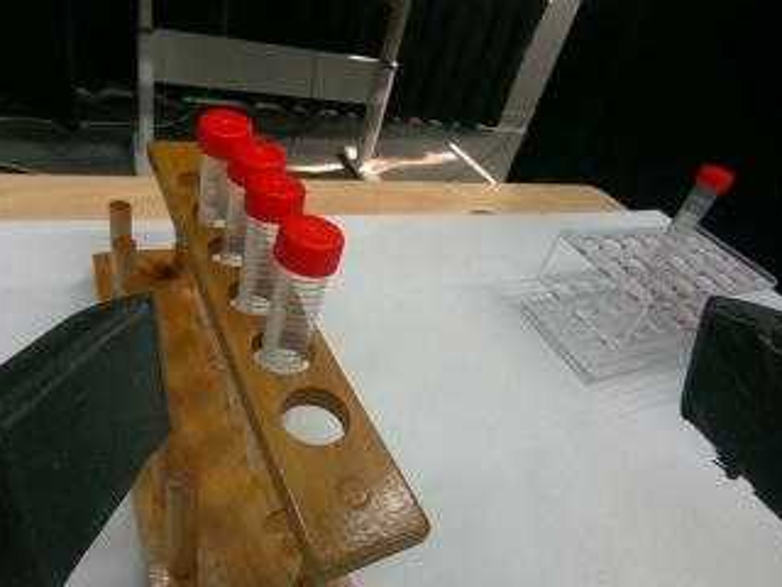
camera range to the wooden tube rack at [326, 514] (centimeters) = 14.4
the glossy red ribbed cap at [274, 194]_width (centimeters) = 1.9
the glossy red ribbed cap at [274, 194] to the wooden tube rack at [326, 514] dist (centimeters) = 10.1
